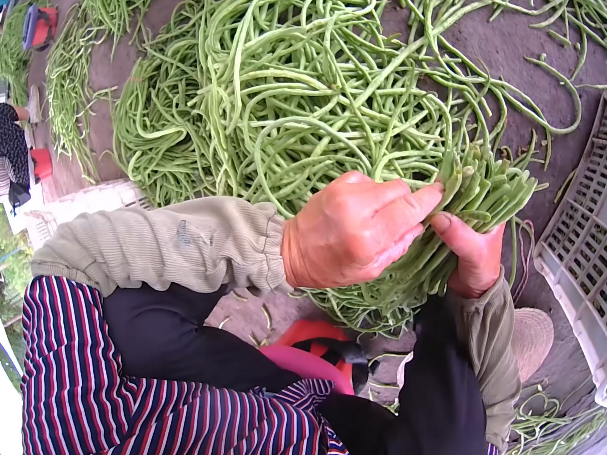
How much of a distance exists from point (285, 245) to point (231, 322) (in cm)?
65.1

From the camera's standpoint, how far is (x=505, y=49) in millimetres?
283

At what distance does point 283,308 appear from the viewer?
2.129 ft

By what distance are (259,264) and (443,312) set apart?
282mm

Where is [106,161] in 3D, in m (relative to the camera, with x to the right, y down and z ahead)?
(-0.650, -0.216, 0.720)

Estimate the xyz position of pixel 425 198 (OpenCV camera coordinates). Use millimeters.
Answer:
(83, -19, 173)

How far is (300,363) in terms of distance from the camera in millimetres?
478

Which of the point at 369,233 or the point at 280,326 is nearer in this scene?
the point at 369,233

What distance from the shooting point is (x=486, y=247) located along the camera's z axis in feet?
0.619

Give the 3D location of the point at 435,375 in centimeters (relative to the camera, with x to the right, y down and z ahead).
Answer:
(13.2, 14.7, 22.1)

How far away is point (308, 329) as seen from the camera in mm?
593

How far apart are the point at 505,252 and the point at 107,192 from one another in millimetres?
887

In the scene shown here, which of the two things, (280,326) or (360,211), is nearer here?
(360,211)

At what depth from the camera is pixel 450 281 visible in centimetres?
24.4

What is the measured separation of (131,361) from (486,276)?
30.1cm

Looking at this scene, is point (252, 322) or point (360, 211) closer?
point (360, 211)

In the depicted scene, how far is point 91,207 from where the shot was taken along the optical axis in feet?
1.552

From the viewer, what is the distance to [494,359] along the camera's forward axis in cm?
21.6

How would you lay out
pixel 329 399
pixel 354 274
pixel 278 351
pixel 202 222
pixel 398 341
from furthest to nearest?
pixel 398 341
pixel 278 351
pixel 329 399
pixel 202 222
pixel 354 274

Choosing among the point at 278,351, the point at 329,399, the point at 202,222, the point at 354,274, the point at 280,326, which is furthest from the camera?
the point at 280,326

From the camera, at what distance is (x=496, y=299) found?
0.675 feet

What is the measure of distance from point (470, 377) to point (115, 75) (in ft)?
3.272

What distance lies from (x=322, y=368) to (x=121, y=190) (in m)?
0.611
